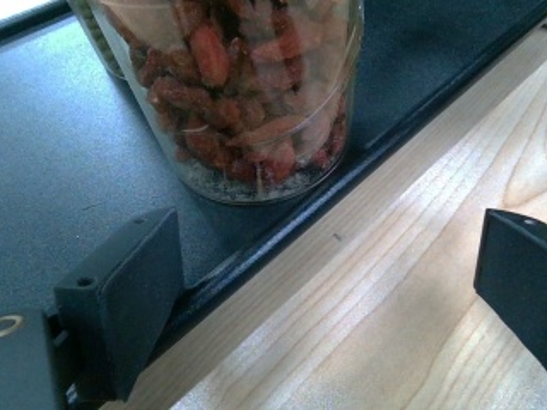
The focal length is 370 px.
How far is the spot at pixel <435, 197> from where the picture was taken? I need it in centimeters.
12.9 centimeters from the camera.
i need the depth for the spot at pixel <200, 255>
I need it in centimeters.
Its depth is about 11.8 centimeters.
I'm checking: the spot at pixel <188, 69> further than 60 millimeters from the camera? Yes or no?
yes
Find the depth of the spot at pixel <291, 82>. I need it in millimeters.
It's 93 millimeters away.
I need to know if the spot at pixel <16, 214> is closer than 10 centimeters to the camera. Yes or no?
no
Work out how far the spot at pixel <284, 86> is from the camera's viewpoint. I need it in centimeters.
The spot at pixel <284, 86> sits about 9.3 centimeters away.
